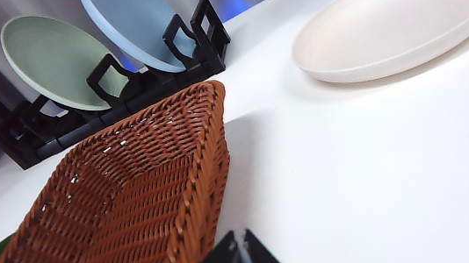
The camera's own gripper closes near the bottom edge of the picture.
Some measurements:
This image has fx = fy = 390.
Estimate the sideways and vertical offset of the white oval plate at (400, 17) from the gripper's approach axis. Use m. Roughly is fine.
You'd move 0.16 metres to the right and 0.07 metres up.
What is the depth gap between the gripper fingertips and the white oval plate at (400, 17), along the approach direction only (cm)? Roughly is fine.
33 centimetres more.
